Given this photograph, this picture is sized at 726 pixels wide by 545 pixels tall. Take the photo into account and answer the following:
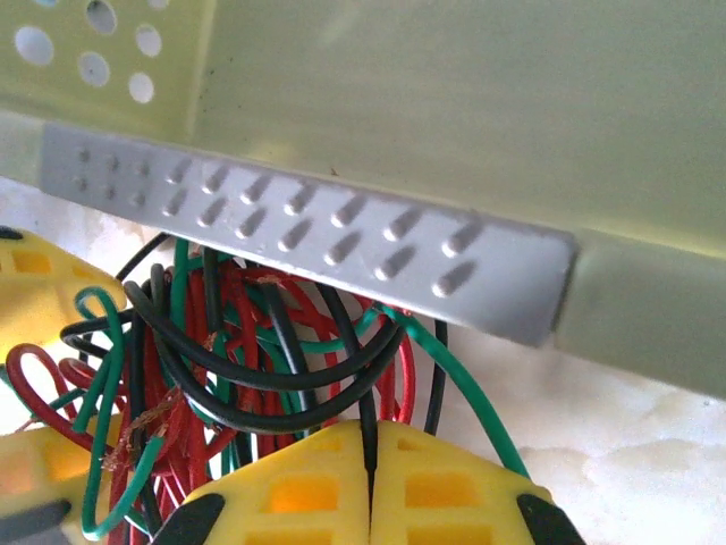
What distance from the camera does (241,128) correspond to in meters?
0.154

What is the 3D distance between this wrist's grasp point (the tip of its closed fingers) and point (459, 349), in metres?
0.047

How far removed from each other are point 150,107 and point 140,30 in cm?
2.3

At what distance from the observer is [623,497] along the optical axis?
11.3 centimetres

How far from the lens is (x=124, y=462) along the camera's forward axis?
10.9 cm

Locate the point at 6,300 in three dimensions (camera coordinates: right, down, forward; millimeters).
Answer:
(-108, 7, 134)

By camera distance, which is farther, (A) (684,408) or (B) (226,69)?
(B) (226,69)

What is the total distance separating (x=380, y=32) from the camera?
0.433 ft

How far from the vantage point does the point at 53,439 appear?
0.364 feet

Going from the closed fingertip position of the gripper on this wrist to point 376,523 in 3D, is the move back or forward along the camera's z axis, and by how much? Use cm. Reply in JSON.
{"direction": "back", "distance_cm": 3.6}

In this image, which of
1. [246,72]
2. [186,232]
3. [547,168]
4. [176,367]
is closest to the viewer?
[186,232]

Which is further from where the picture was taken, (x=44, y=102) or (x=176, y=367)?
(x=44, y=102)

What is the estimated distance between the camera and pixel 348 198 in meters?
0.049

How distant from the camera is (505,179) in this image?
0.120 metres

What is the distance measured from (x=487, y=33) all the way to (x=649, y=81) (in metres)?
0.042

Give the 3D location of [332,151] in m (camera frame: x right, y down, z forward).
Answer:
(-0.010, -0.040, 0.141)

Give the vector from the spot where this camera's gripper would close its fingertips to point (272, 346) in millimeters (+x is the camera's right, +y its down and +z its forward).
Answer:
(-27, -15, 37)

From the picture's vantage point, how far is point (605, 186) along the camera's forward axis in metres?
0.110

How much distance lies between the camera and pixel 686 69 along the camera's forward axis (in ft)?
0.334

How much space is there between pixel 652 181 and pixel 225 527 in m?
0.114

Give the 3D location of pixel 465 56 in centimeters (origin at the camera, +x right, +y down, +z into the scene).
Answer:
(2.8, -6.1, 12.2)

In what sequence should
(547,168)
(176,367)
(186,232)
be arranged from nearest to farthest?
(186,232) → (176,367) → (547,168)

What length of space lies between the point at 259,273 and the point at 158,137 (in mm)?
66

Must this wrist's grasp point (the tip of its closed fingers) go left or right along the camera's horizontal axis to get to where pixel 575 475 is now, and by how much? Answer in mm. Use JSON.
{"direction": "right", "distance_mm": 56}

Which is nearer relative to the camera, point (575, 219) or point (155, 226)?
point (155, 226)

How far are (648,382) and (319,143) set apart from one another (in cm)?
11.4

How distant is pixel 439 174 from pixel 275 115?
0.061 metres
